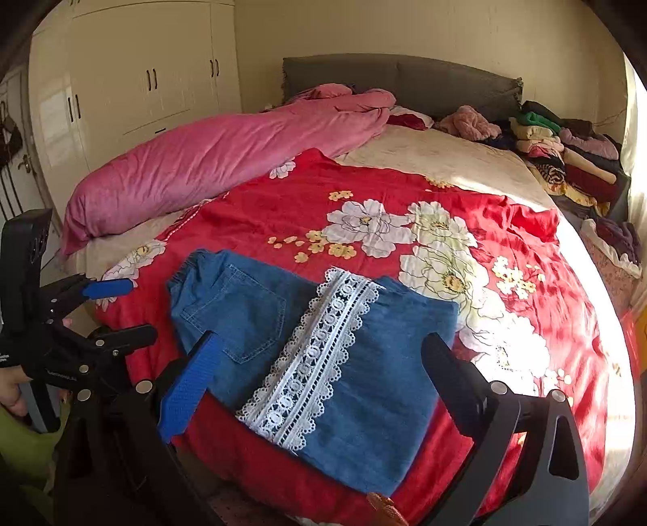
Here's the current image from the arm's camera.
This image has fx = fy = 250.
the pants located at (323, 356) distance from viewpoint: 23.7 centimeters
the grey headboard located at (404, 81) rearward offset from the pink quilt located at (226, 161): 91.7 centimeters
camera depth of the point at (321, 209): 48.0 centimeters
measured distance the pink quilt located at (226, 161) to the grey headboard located at (404, 81): 176.9 centimeters
farthest of the point at (406, 324) and the point at (264, 399): The point at (406, 324)
point-to-point distance the pants located at (323, 356)–the point at (127, 215): 58.5 centimeters
